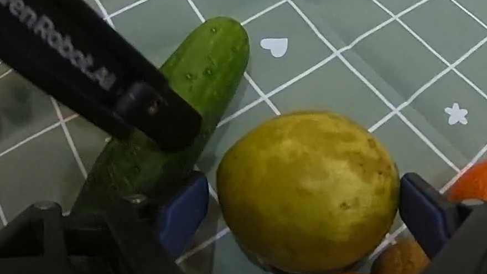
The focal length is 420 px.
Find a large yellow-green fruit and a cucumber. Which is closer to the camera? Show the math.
Large yellow-green fruit: at (308, 186), depth: about 11.3 cm
Cucumber: at (206, 66), depth: about 17.5 cm
Comparison: 11.3 < 17.5
Closer: large yellow-green fruit
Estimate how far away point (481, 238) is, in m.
0.076
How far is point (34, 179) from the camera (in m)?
0.172
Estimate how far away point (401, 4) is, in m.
0.264
